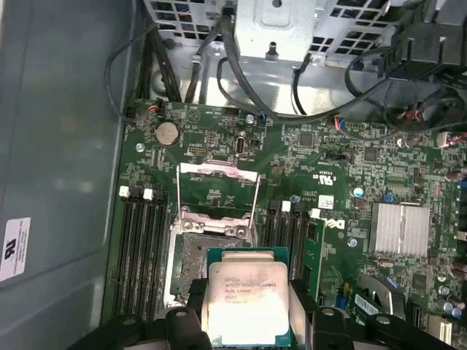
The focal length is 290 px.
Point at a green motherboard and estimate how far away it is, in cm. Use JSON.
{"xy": [328, 178], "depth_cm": 25.5}
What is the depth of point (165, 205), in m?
0.25
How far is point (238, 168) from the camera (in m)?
0.26
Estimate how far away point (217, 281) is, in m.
0.15
